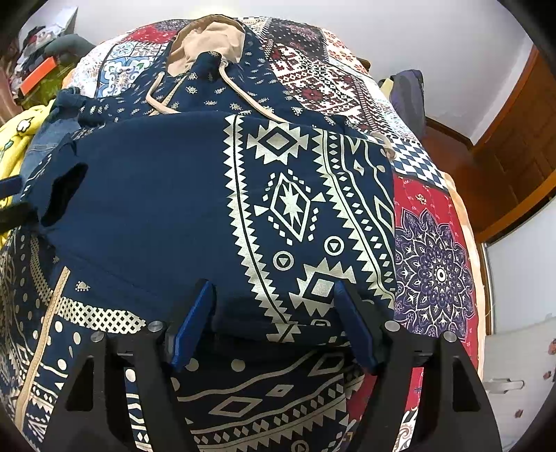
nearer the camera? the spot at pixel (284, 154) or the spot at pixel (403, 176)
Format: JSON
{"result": "spot at pixel (284, 154)"}
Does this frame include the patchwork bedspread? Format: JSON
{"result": true}
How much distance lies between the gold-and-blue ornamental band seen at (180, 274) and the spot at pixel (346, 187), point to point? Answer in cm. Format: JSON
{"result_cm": null}
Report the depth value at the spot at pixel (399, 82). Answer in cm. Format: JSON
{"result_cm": 81.6}
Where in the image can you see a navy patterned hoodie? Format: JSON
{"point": [209, 195]}
